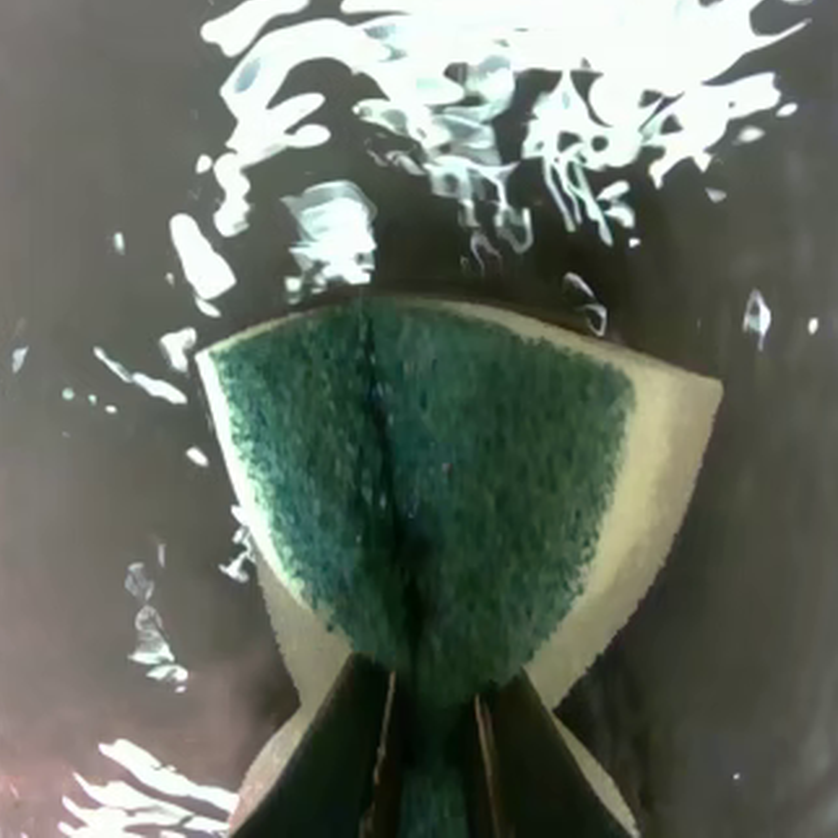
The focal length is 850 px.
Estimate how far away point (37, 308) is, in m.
0.110
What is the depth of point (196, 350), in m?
0.109
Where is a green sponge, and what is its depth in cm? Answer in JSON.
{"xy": [464, 448], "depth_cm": 8.5}
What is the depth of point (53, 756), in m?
0.119
